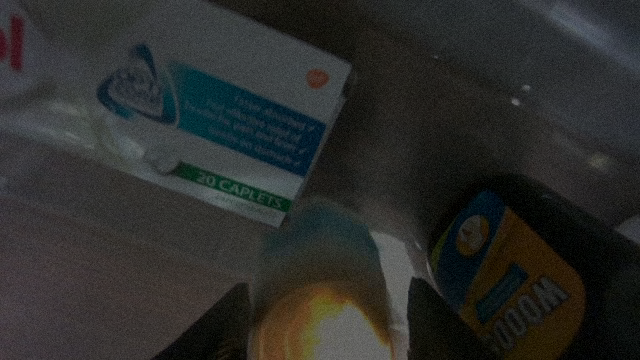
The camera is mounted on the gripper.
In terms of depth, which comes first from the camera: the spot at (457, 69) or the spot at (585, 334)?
spot at (585, 334)
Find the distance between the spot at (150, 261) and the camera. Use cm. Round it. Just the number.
14
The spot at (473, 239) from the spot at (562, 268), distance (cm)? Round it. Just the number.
3
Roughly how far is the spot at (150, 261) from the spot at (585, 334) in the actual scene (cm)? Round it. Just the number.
15
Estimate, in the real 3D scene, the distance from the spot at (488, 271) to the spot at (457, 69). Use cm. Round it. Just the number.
7
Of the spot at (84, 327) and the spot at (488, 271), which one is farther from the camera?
spot at (84, 327)
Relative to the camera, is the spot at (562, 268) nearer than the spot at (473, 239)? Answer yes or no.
Yes.
